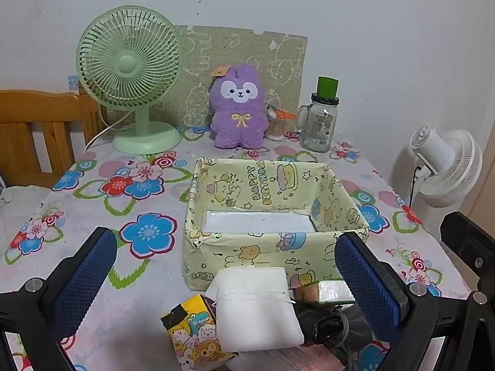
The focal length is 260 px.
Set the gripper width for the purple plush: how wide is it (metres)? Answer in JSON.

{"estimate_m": 0.127}

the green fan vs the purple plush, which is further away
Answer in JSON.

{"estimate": "purple plush"}

